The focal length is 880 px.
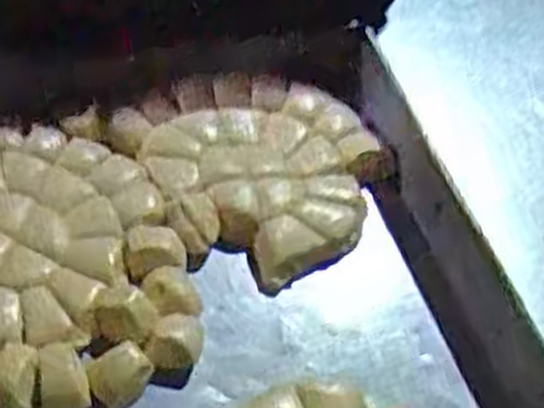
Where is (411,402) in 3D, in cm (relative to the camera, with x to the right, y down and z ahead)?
(8.7, 12.9, 60.4)

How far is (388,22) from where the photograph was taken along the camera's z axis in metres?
0.830

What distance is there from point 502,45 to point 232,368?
1.248 ft

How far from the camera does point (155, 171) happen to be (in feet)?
2.176

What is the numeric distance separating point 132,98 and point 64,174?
87mm

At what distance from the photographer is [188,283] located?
2.041 feet

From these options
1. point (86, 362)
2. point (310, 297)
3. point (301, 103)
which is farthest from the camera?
point (301, 103)

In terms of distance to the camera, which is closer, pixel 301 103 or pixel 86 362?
pixel 86 362

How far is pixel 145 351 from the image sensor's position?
1.890 ft

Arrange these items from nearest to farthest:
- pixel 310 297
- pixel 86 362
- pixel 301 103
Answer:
pixel 86 362 < pixel 310 297 < pixel 301 103

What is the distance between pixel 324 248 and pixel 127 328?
16.2 centimetres

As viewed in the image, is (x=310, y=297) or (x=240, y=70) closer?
(x=310, y=297)

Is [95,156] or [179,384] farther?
[95,156]

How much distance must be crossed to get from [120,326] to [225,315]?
0.079 meters

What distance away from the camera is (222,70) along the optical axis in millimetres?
733

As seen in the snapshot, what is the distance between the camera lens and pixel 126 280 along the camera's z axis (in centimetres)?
60.4

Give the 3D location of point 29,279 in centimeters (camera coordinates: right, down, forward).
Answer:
(-16.4, 5.0, 58.8)

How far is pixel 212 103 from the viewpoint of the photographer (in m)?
0.730

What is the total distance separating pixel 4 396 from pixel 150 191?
0.192 metres

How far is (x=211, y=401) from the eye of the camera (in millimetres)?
575

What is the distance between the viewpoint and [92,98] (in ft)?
2.184

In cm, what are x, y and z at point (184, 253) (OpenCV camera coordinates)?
(-6.1, 3.5, 63.1)

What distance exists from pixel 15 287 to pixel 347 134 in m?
0.284
